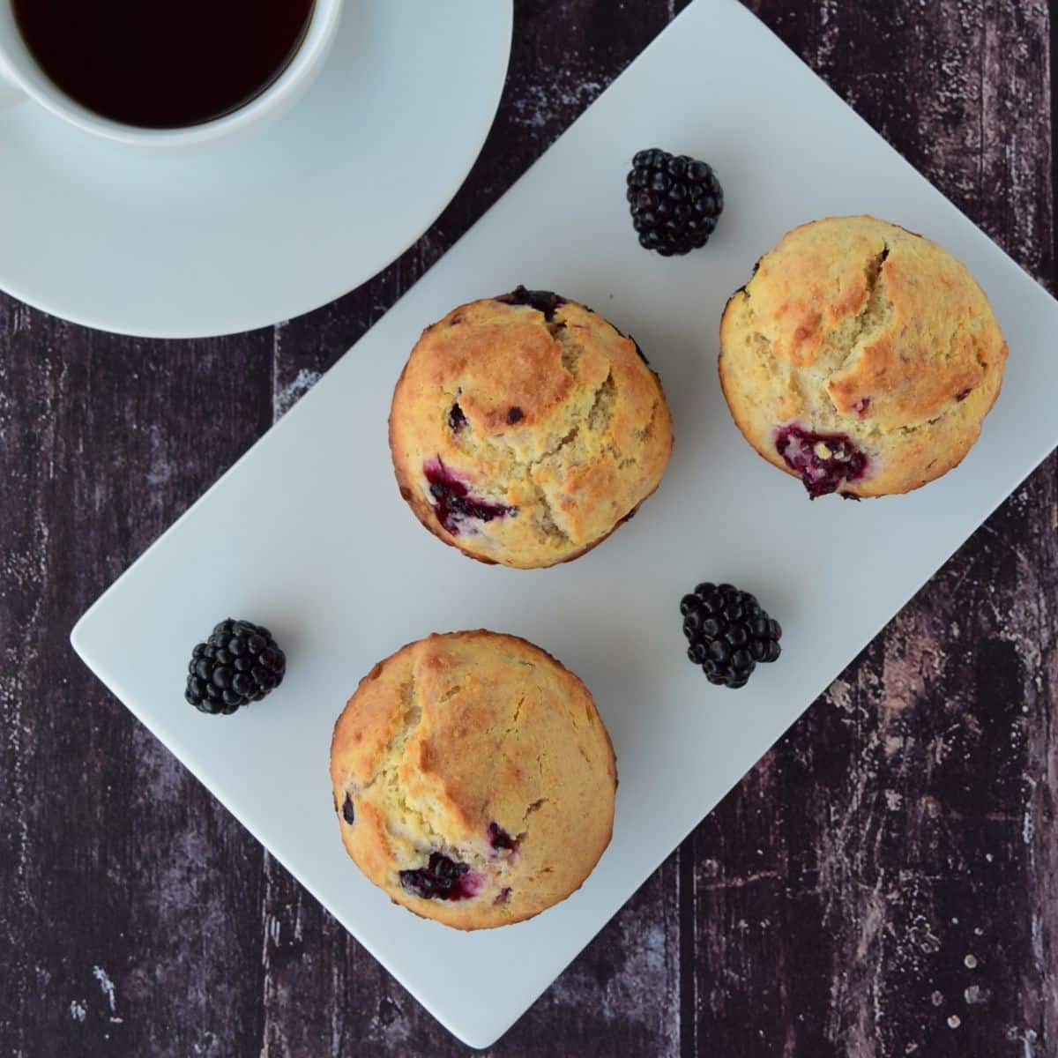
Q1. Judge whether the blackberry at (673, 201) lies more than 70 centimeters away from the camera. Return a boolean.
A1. False

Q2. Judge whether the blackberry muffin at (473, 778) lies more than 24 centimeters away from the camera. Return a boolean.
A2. True

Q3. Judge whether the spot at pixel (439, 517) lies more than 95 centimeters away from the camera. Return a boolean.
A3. False

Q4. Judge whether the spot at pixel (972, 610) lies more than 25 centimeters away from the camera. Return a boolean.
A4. True

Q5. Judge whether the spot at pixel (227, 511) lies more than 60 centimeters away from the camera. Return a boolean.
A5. False

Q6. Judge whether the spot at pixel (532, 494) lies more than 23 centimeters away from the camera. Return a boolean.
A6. True

